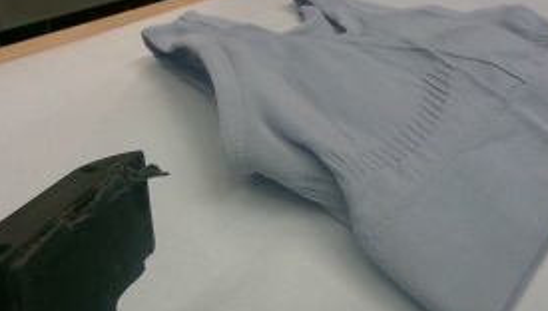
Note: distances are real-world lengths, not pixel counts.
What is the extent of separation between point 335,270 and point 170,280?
0.071 meters

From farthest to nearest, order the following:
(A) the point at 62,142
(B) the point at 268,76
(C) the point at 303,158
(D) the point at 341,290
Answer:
(A) the point at 62,142, (B) the point at 268,76, (C) the point at 303,158, (D) the point at 341,290

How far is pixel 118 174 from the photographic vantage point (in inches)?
3.32

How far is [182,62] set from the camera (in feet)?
1.172

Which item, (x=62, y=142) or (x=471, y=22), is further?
(x=471, y=22)

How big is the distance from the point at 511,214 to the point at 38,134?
28.3 cm

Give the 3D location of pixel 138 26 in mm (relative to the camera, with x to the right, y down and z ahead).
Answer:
(-131, -126, 439)

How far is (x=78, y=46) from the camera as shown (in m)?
0.409

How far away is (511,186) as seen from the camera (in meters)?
0.205

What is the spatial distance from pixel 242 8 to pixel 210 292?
1.141 feet

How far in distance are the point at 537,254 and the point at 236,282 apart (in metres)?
0.131

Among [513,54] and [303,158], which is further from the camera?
[513,54]

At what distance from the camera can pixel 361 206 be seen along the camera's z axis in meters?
0.183

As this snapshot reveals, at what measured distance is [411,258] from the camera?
0.556 ft

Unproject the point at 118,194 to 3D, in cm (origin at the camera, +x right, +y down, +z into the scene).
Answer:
(-2.8, 0.7, 8.1)

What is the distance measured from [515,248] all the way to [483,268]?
0.073ft

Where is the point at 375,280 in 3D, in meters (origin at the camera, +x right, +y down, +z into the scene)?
(0.043, 0.052, 0.178)

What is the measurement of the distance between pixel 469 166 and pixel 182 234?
14.4 cm

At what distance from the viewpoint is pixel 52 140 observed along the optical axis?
287 millimetres

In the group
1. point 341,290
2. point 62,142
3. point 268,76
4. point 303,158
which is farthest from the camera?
point 62,142

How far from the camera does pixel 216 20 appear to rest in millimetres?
336

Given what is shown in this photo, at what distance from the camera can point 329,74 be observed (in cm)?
24.7

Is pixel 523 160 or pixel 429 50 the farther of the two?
pixel 429 50
